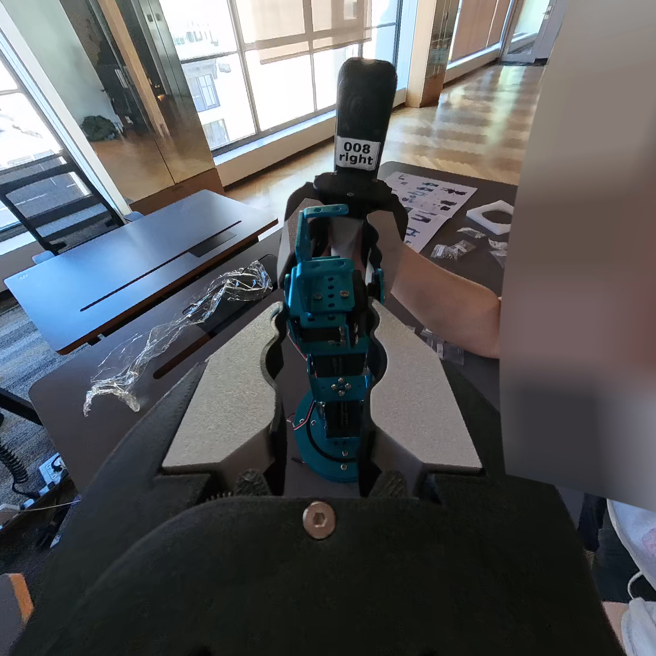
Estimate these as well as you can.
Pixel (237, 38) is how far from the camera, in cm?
around 308.1 centimeters

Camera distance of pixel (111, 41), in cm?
around 191.8 centimeters

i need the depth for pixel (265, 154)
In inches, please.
around 145.0 inches

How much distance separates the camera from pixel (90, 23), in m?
around 1.815 meters

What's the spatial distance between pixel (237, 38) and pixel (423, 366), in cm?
around 454.0 centimeters

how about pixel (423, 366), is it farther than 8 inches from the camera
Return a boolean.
false

